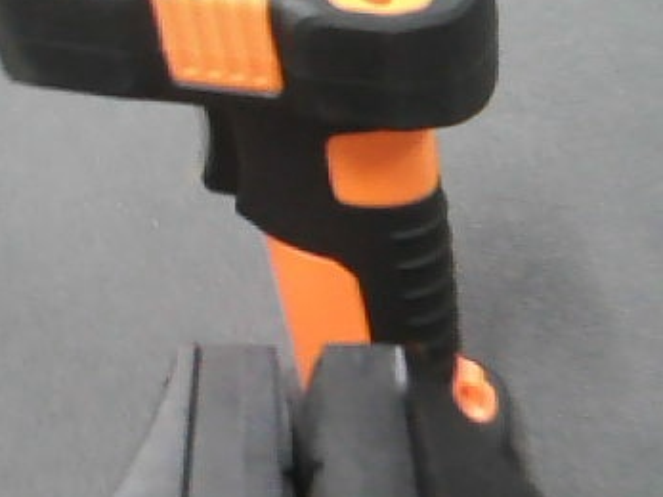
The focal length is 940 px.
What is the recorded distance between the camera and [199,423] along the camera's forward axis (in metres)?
0.099

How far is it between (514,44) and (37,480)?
305 millimetres

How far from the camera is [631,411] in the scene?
11.32 inches

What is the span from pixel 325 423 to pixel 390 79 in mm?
90

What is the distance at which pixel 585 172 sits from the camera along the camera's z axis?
0.381m

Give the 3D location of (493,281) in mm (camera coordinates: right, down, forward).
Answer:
(57, 12, 341)

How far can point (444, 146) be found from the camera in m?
0.412

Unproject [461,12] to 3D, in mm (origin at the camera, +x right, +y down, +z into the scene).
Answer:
(24, -43, 172)

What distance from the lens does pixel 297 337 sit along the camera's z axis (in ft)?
0.815

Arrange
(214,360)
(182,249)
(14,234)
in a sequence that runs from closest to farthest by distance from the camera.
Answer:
(214,360), (182,249), (14,234)

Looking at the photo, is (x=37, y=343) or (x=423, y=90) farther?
(x=37, y=343)

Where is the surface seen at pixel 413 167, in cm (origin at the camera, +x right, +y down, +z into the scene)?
(1.8, -1.8, 21.2)

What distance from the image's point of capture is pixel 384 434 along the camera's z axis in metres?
0.100

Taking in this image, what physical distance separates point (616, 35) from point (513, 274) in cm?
18.0

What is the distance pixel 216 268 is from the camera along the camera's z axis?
37.2 cm

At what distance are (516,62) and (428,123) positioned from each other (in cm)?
29.2

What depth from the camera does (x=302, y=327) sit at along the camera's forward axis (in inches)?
9.61

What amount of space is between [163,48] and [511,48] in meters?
0.325

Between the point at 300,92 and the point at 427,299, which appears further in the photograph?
the point at 427,299

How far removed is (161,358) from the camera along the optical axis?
0.338 meters

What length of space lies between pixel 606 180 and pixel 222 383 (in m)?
0.297

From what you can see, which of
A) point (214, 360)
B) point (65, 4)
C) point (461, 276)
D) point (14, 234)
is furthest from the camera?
point (14, 234)

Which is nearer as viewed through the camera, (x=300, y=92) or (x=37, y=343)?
(x=300, y=92)
